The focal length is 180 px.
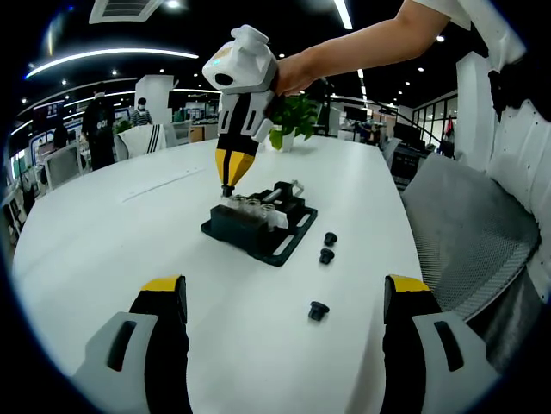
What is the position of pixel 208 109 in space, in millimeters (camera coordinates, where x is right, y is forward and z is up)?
(-2571, 5493, 3168)

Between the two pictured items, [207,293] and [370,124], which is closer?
[207,293]

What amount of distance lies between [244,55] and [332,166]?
0.553m

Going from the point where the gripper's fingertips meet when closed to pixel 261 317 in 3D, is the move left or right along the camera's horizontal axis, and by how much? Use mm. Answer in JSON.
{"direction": "left", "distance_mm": 22}

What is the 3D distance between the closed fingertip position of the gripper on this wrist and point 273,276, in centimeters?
7.7

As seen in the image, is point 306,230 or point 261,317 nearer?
point 261,317

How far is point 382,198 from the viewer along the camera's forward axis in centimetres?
40.8

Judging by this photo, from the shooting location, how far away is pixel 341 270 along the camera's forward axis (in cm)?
19.9

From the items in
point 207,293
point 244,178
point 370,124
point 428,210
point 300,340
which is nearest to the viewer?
point 300,340

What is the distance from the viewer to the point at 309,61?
0.192 metres

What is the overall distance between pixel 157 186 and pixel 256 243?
0.365 metres

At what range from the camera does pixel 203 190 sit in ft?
1.283

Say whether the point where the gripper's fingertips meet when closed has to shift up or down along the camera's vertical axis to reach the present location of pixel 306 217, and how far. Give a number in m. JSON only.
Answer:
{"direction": "up", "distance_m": 0.029}

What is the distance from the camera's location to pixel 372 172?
0.633 metres

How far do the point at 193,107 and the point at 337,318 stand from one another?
681.2 centimetres

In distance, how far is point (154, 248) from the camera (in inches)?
7.92

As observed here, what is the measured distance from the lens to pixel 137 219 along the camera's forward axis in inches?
10.11

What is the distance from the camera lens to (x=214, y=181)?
447 mm

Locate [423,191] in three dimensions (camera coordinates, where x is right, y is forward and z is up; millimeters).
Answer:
(331, 334, 20)

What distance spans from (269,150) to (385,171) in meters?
0.543

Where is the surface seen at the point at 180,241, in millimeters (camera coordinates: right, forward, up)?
(-143, 225, -58)

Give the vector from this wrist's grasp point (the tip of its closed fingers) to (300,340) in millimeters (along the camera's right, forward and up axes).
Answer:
(12, 4, -59)

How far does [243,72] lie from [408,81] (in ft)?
19.798

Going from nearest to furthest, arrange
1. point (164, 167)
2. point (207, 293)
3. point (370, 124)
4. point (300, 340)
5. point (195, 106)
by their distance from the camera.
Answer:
1. point (300, 340)
2. point (207, 293)
3. point (164, 167)
4. point (370, 124)
5. point (195, 106)

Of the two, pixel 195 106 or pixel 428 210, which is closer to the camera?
pixel 428 210

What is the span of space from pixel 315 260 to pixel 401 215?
0.821 feet

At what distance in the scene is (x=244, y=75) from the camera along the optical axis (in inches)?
6.21
